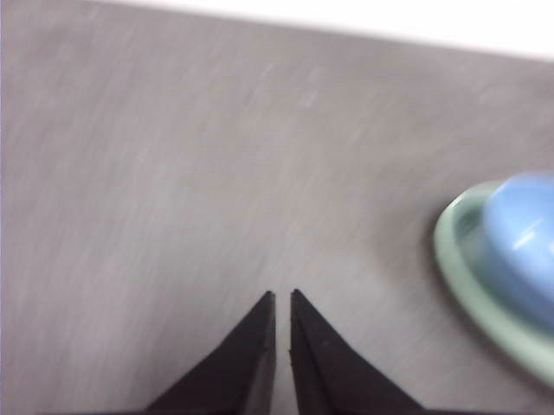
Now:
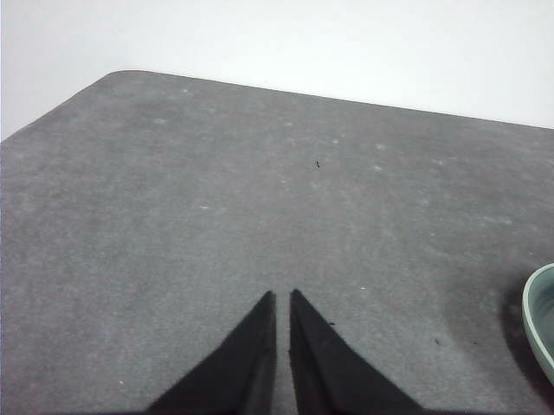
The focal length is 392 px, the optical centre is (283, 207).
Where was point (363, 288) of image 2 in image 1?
[293, 226]
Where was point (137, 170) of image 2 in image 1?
[42, 113]
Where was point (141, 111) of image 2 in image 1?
[42, 41]
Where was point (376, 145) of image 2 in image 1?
[309, 74]
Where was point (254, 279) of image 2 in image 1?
[182, 227]
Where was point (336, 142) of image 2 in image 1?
[266, 72]
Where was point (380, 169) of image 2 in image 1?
[312, 100]
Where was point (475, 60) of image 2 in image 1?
out of view
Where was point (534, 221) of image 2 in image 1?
[456, 147]
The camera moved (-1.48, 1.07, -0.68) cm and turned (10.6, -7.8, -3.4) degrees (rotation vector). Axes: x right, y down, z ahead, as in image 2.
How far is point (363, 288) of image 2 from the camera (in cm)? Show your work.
In image 1: (293, 226)
Lens distortion: small
Corrected for the turn = (293, 226) rotated by (-10.6, 7.8, 3.4) degrees = (345, 303)
Shift in x = 345 - 363 = -18 px
Pixels from centre = 345 - 283 = 62 px
Depth = (focal length * move right - pixels from centre * move ahead) / shift = (392 * (-1.48) - 62 * (-0.68)) / (-18) = (-580.16 - (-42.16)) / (-18) = -538 / (-18) = 29.9 cm
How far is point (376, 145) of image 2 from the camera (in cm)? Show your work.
In image 1: (309, 74)
Lens distortion: small
Corrected for the turn = (309, 74) rotated by (-10.6, 7.8, 3.4) degrees = (367, 152)
Shift in x = 367 - 376 = -9 px, too small to triangulate
Depth: about 55.5 cm
